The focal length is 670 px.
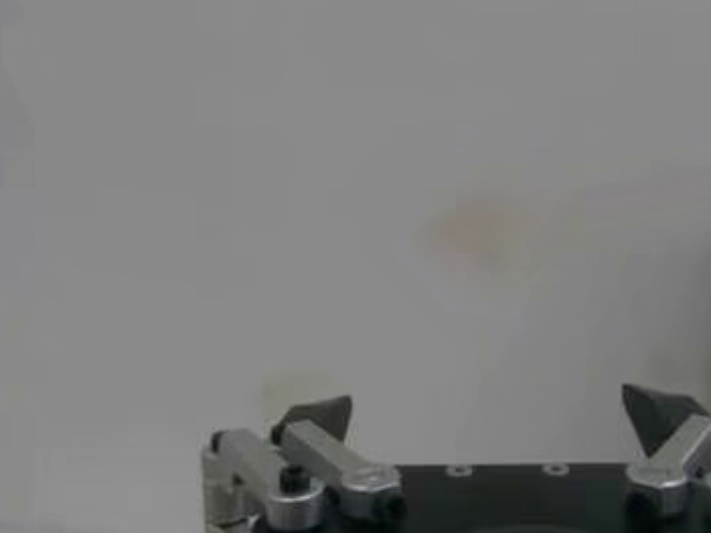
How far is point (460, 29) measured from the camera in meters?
0.639

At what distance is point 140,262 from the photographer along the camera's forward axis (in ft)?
2.090

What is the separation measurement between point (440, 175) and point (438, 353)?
6.81 inches

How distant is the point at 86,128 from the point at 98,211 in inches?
3.01

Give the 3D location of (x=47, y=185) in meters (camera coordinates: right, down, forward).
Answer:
(-0.271, -0.073, 0.642)

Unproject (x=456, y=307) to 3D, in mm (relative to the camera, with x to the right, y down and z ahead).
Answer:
(100, 40, 648)

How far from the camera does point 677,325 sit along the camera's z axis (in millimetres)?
659

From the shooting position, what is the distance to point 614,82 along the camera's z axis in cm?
64.7

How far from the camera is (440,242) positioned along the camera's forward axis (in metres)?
0.645

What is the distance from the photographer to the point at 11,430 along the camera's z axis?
633 millimetres

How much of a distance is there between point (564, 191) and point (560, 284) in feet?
0.309

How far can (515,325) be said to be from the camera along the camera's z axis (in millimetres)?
651

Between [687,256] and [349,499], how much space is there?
0.617 meters

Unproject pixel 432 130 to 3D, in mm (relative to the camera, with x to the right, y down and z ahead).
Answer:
(76, -131, 641)

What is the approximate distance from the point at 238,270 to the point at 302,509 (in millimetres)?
501

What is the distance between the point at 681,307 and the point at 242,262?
1.463 ft

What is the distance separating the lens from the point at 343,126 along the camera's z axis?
63.8 centimetres

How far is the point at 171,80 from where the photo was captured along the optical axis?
2.087 ft
